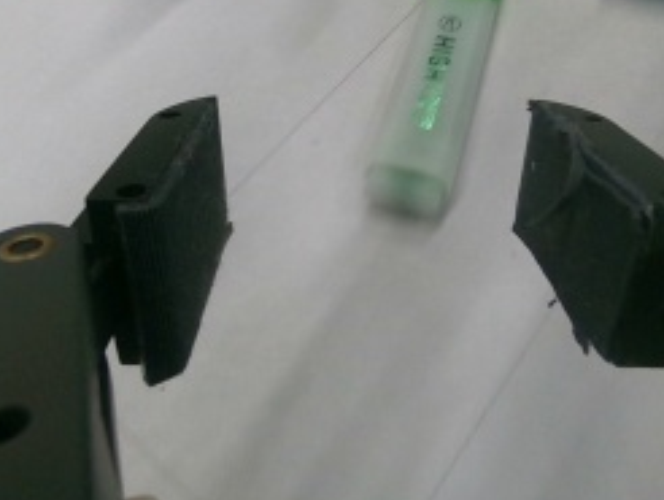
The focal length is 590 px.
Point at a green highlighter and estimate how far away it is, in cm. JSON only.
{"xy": [444, 66], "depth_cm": 17.7}
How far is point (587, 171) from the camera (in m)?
0.068
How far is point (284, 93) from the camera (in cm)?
19.3
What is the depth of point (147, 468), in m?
0.139
